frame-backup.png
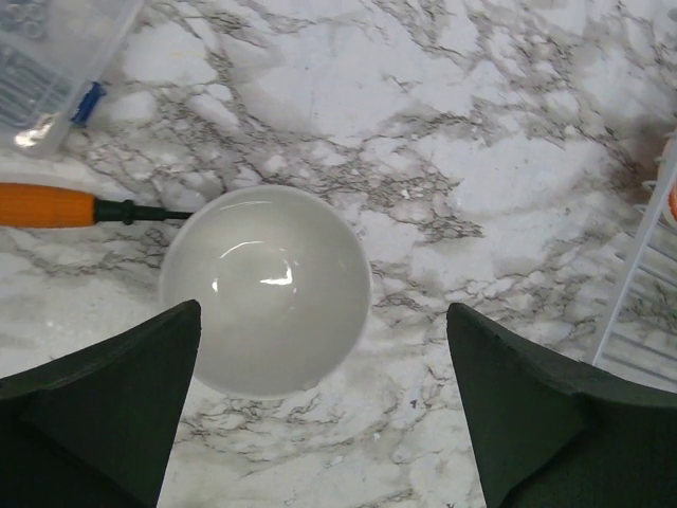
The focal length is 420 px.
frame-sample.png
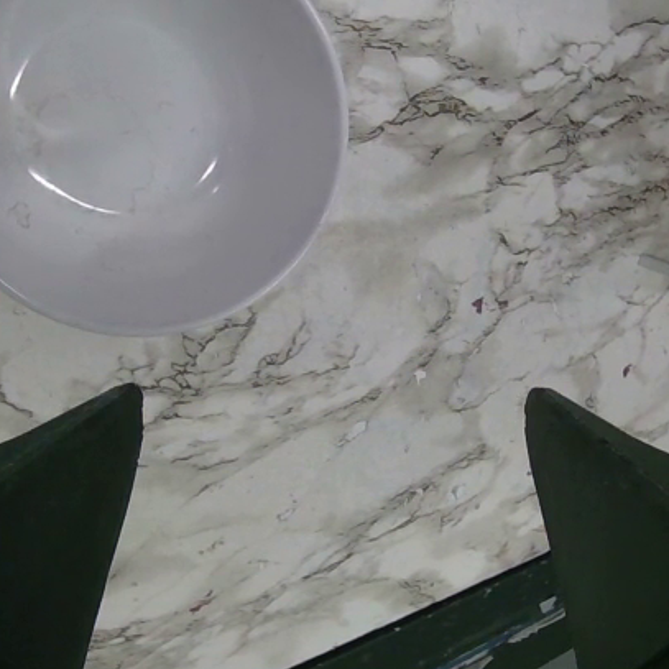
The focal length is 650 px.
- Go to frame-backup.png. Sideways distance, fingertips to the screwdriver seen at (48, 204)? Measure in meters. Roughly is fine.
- The side-to-side move that centers the gripper on the screwdriver seen at (48, 204) is 0.17 m left.
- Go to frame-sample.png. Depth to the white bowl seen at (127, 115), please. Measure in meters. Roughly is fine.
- Seen from the camera, the white bowl seen at (127, 115) lies at a depth of 0.20 m.
